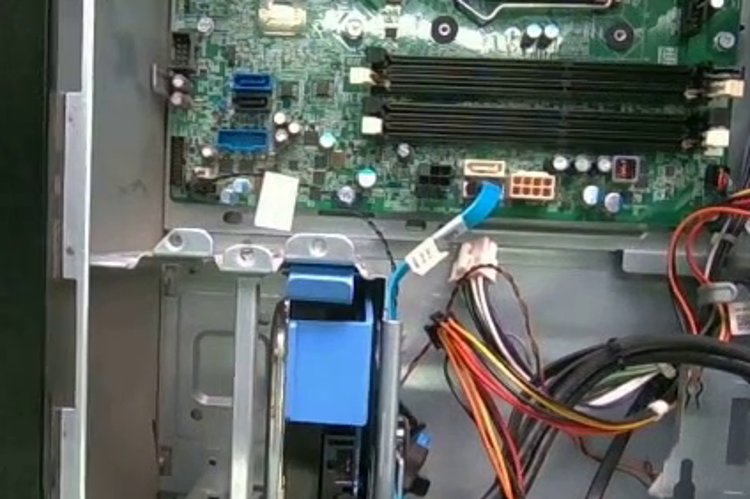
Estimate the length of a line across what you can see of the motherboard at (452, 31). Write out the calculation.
True span ≈ 24.9 cm
Edges: (173, 24), (737, 40)
Span in the image = √((737 - 173)² + (40 - 24)²) = 564 px
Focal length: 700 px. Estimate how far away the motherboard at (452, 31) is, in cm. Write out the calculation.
Distance = focal length × true span / span in the image = 700 × 24.9 / 564 = 30.9 cm
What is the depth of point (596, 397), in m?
0.31
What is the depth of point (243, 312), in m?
0.19
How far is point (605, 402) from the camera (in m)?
0.31
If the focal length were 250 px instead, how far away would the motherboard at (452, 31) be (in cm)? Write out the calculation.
Distance = focal length × true span / span in the image = 250 × 24.9 / 564 = 11.0 cm
